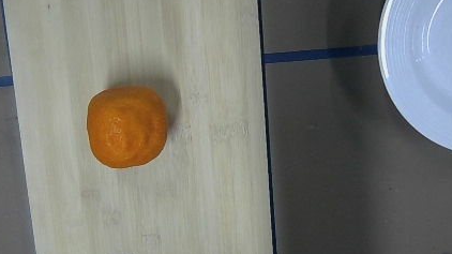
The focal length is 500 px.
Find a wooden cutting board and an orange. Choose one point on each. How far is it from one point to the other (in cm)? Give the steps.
Wooden cutting board: pixel (174, 30), depth ≈ 48.2 cm
Orange: pixel (126, 116), depth ≈ 42.5 cm
Gap across the image ≈ 8.7 cm
Depth gap = 48.2 - 42.5 = 5.7 cm
Total distance = √(gap across the image² + depth gap²) = √(8.7² + 5.7²) = 10.4 cm
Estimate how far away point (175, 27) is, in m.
0.481
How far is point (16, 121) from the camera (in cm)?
50.2
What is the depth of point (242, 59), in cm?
48.6
